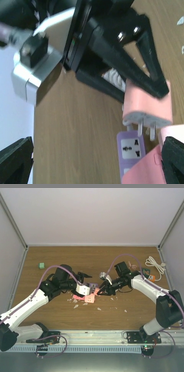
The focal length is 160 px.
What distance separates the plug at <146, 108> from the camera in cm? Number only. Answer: 13.3
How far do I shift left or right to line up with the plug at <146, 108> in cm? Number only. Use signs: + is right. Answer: 4.2
